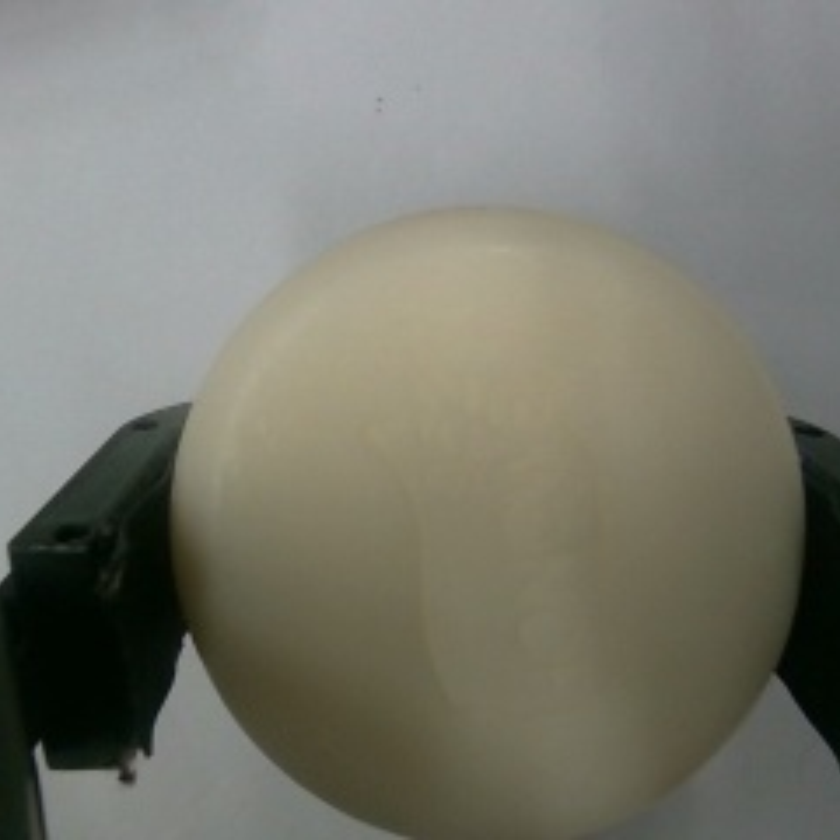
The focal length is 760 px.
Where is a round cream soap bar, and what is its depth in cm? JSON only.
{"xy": [488, 526], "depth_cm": 7.0}
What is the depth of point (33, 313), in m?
0.137
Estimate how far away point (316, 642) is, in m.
0.073
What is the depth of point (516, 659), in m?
0.072
